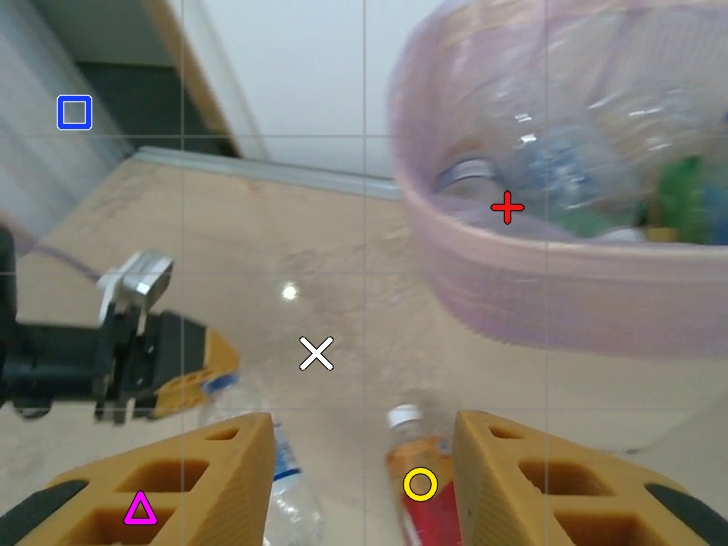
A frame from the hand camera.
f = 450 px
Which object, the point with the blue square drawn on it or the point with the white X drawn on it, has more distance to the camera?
the point with the blue square drawn on it
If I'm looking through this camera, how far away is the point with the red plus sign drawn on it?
278 mm
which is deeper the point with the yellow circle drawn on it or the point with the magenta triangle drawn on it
the point with the yellow circle drawn on it
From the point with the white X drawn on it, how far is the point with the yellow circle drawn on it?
202 mm
